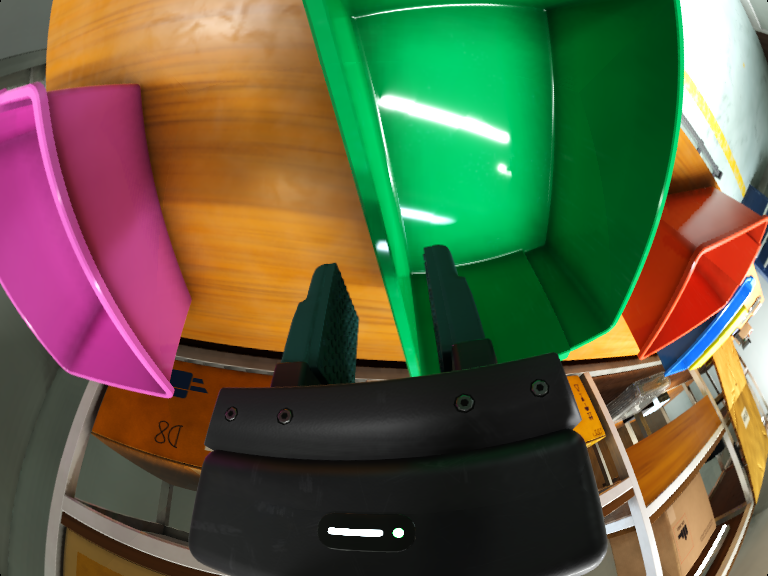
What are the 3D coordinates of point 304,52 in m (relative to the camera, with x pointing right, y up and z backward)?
(-0.063, 0.186, -0.169)

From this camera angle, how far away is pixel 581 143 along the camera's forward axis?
0.194 m

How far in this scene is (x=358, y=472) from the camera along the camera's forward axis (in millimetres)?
51

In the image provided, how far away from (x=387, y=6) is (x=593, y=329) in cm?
33.8

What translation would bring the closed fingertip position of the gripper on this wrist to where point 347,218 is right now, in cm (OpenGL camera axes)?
(-3.8, 6.8, -14.5)

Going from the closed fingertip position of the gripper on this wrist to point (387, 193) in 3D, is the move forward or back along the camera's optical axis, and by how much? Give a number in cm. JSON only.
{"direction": "forward", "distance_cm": 6.1}

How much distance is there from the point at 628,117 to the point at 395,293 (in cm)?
21.7

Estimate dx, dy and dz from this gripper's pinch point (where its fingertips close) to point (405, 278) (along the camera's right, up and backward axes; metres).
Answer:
(0.016, 0.007, -0.101)

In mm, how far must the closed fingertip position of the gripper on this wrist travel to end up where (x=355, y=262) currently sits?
186

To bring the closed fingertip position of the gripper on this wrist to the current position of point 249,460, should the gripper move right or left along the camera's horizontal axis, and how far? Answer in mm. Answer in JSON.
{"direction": "left", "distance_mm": 34}

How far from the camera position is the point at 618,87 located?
124 millimetres

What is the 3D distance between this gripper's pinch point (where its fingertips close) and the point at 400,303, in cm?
4.0

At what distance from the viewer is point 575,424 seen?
0.048 meters

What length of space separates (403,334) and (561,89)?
259 millimetres

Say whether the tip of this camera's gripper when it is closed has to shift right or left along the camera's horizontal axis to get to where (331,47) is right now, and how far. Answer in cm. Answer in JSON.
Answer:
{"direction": "left", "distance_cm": 2.1}

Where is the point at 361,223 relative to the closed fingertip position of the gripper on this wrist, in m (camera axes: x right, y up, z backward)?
(-0.024, 0.064, -0.150)

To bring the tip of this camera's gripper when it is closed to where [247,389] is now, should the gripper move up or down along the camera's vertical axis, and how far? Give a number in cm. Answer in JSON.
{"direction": "down", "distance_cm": 2.9}

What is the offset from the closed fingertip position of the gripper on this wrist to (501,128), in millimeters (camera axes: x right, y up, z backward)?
(106, 146, -91)

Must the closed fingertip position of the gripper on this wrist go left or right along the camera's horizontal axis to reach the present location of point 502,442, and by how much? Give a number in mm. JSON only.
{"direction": "right", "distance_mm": 23}

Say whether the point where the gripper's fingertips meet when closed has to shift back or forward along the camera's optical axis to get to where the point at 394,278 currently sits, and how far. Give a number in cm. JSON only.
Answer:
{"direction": "forward", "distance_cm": 2.5}
